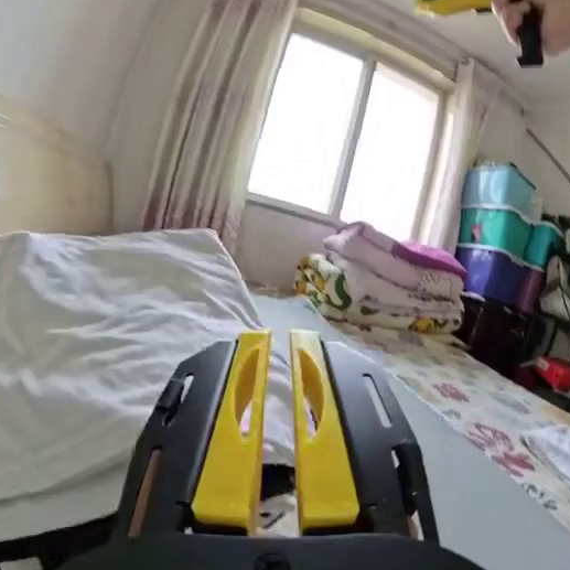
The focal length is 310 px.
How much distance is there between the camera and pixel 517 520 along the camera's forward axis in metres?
0.559

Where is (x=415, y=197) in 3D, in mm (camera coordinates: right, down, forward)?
(1779, -1231, 4020)

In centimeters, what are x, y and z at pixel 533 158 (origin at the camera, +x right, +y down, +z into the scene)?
(395.4, -217.5, 388.0)

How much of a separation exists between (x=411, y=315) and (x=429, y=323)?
248 millimetres

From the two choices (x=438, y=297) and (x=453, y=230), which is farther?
(x=453, y=230)

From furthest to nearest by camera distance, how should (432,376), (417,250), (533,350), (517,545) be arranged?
(533,350) → (417,250) → (432,376) → (517,545)

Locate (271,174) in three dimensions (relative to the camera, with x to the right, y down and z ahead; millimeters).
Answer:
(-149, -1294, 3544)

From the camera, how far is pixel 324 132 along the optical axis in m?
3.662

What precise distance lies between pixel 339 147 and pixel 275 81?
1128 mm

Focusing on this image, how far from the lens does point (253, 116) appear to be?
307.9cm

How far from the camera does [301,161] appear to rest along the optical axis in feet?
11.889

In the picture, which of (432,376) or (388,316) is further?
(388,316)

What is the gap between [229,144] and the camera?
3.060 metres

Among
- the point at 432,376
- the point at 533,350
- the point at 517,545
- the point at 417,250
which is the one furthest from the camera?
the point at 533,350

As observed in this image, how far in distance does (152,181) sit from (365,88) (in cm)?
296.7

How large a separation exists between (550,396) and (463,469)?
9.510 ft

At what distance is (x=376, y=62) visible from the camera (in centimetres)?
370.3

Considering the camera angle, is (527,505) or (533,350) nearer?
(527,505)

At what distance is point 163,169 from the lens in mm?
3028

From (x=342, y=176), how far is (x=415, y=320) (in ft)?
6.627

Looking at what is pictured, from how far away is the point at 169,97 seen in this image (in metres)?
2.992

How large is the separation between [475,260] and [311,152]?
7.691 feet

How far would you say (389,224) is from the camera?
156.47 inches
